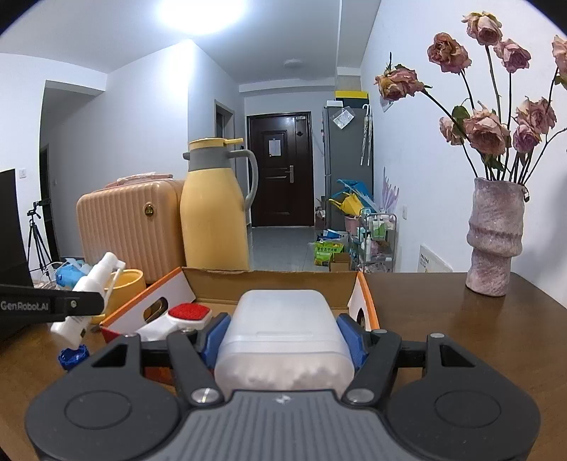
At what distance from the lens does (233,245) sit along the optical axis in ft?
1.718

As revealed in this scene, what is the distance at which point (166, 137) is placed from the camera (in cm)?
249.3

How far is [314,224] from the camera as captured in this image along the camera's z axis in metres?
4.525

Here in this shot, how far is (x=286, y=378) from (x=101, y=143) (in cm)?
377.2

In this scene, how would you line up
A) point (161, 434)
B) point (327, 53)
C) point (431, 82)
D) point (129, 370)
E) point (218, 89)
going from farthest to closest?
point (218, 89)
point (327, 53)
point (431, 82)
point (129, 370)
point (161, 434)

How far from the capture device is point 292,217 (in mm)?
4661

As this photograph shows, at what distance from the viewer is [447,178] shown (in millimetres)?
1028

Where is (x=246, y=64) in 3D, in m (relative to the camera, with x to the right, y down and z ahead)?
(-0.572, -2.833, 3.129)

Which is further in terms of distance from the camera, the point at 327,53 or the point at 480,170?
the point at 327,53

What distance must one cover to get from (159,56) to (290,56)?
5.783 ft

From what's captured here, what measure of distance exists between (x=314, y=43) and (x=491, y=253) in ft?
11.177

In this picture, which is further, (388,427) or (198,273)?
(198,273)

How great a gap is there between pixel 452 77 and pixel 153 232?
1259mm

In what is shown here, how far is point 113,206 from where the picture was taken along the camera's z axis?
0.496 metres

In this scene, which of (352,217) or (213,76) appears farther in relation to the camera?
(213,76)

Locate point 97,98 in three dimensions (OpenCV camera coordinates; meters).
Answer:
(-2.535, -2.133, 2.412)

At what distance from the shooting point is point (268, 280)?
45.0 centimetres

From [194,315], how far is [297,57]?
153.54 inches

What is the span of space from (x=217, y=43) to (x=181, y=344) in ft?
11.734

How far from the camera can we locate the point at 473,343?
11.96 inches

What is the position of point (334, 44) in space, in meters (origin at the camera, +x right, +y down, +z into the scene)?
(0.628, -2.663, 2.480)

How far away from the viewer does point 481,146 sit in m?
0.283

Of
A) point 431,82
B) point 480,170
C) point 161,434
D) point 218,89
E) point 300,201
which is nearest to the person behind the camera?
point 161,434
